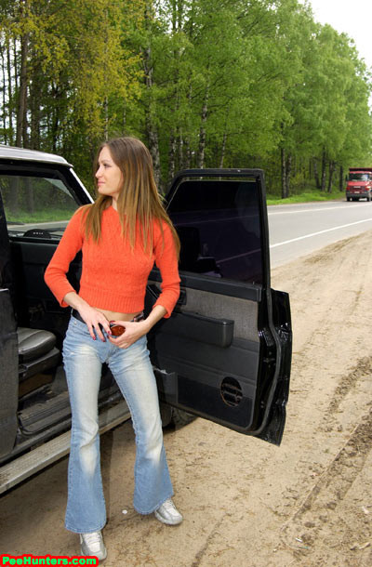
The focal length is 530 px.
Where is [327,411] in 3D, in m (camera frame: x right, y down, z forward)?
(1.09, 0.98, 4.07)

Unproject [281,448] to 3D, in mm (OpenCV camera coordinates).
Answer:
(637, 1103, 3549)

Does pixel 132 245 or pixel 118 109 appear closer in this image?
pixel 132 245

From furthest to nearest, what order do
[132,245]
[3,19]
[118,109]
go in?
[118,109] → [3,19] → [132,245]

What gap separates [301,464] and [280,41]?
112 feet

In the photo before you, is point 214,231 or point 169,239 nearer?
point 169,239

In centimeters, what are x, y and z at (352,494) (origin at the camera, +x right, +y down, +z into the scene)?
(94, 119, 301)

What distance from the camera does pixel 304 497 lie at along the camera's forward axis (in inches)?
117

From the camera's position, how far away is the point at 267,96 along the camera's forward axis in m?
30.1

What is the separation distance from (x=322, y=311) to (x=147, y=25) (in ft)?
64.0

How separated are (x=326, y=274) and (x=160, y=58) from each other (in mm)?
17921

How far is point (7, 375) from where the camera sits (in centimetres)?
238

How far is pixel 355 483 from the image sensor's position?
3.10 metres

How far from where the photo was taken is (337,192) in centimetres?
5288

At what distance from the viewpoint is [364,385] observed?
4.55 meters

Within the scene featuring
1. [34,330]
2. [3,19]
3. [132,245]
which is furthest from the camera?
[3,19]

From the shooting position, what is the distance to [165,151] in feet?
118

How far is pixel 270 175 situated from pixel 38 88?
27.3m

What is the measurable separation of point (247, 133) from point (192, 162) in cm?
650

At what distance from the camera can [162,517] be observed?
274cm

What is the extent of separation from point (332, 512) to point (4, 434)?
1.75 m

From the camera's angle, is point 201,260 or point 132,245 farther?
point 201,260

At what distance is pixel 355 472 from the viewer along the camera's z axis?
321cm
